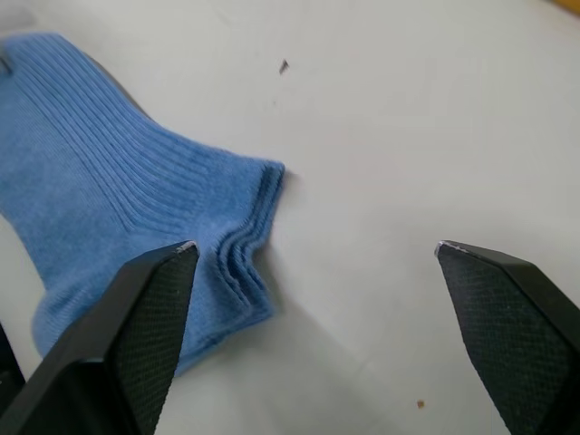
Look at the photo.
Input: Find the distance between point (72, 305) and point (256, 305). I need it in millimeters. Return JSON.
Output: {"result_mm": 68}
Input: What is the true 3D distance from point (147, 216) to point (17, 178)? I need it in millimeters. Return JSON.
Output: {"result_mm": 77}
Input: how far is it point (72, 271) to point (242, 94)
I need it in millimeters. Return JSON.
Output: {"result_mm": 97}
